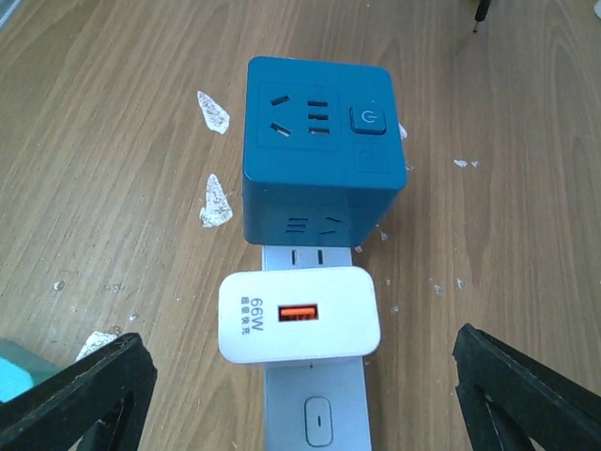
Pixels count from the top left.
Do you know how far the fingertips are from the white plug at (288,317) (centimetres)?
2.0 cm

